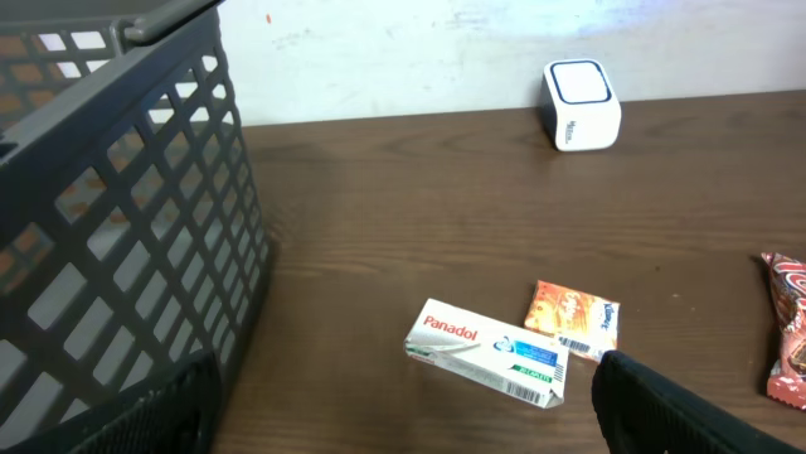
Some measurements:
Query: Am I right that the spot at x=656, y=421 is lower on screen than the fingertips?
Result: Yes.
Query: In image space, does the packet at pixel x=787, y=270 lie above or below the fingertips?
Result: Above.
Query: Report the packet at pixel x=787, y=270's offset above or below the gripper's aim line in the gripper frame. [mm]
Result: 125 millimetres down.
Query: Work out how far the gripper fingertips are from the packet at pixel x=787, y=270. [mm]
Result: 442 millimetres.
